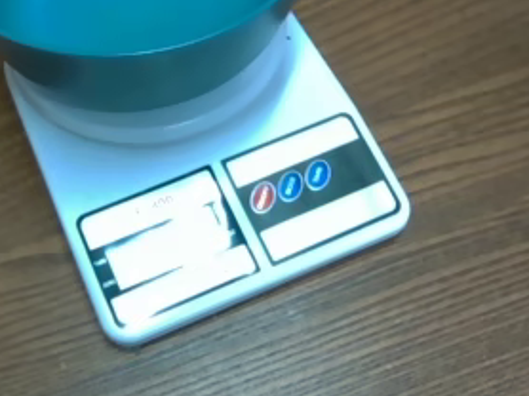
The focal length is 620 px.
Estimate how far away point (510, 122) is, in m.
0.32
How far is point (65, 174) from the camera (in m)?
0.29
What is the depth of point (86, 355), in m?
0.28
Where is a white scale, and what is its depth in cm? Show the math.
Position in the image: (223, 191)
Endpoints: (59, 213), (347, 96)
Apparent size = sqrt((347 - 59)^2 + (213 - 96)^2) = 311 px
True size: about 15.0 cm
Distance from the camera = focal length * true size / apparent size = 620 * 15.0 / 311 = 29.9 cm
